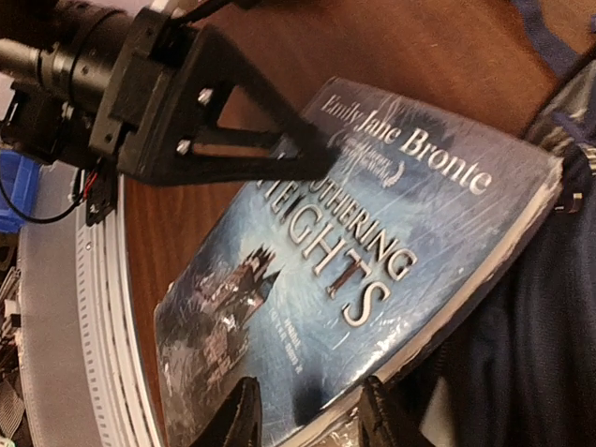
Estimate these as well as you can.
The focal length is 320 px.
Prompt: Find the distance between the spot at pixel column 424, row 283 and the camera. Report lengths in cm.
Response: 9.6

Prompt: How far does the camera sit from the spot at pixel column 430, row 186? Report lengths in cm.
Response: 10.7

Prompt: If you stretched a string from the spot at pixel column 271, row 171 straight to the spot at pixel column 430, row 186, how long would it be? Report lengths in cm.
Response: 6.6

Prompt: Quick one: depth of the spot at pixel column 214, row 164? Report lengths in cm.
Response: 12.4

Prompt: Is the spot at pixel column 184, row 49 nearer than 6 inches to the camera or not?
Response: Yes

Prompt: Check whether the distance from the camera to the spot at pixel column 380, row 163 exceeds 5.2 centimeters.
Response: Yes

